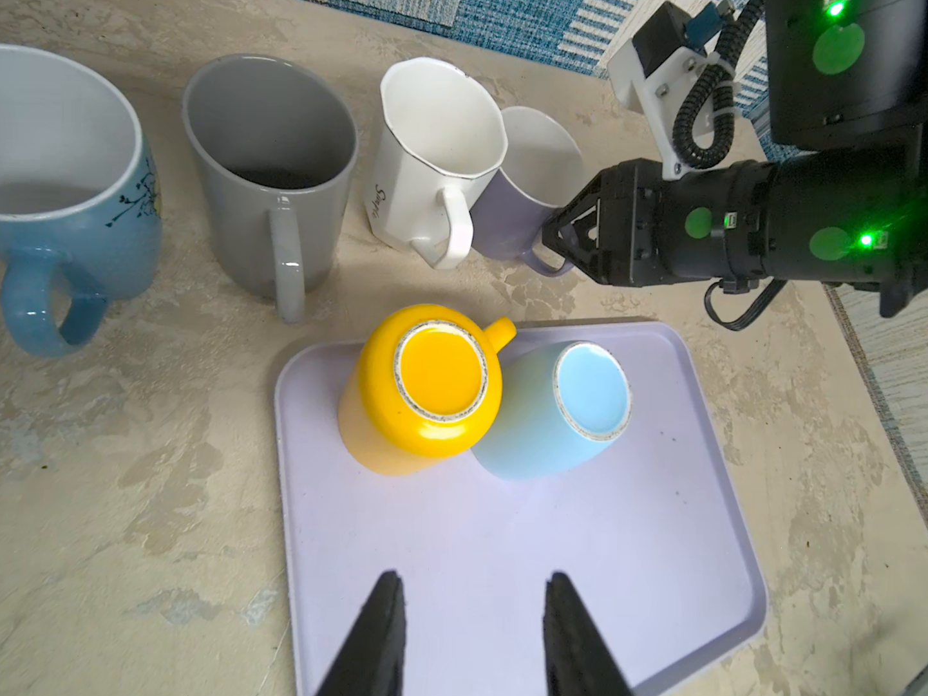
Prompt: Sorting objects by depth in ascending order, with depth measured from the camera, which comes first, the white mug seen at column 443, row 145 or the yellow mug seen at column 421, row 398?
1: the white mug
2: the yellow mug
Response: 2

Prompt: Keeping the yellow mug seen at column 421, row 398 visible while masking the light-blue ceramic mug seen at column 563, row 416, from which side of the image should a card slide in: left or right?
1: left
2: right
Response: 2

Prompt: Suppose a cable pulls the yellow mug seen at column 421, row 398 and the white mug seen at column 443, row 145 toward the lens at the same speed. Does the yellow mug seen at column 421, row 398 arrive first?
1: yes
2: no
Response: 1

Prompt: Scanning the image like a line of Arabic text, which would you come to first, the yellow mug seen at column 421, row 398 or the light-blue ceramic mug seen at column 563, row 416?
1: the yellow mug
2: the light-blue ceramic mug
Response: 2

Prompt: Which of the light-blue ceramic mug seen at column 563, row 416 or the lilac mug seen at column 541, row 143 sits with a smaller gap to the image's upper border?
1: the light-blue ceramic mug
2: the lilac mug
Response: 2

